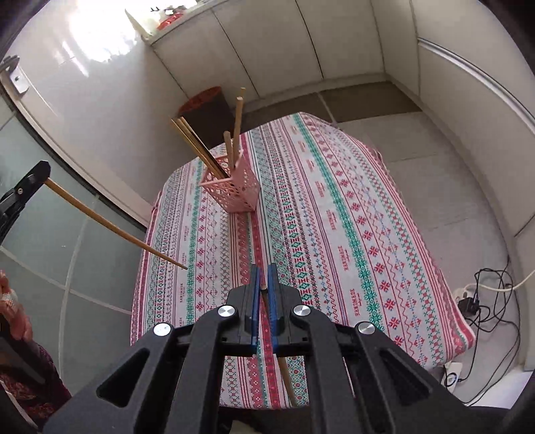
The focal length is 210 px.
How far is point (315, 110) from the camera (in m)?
0.957
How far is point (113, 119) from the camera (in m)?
0.551
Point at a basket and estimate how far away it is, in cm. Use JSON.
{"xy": [236, 193], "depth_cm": 35.6}
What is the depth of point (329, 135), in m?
0.457
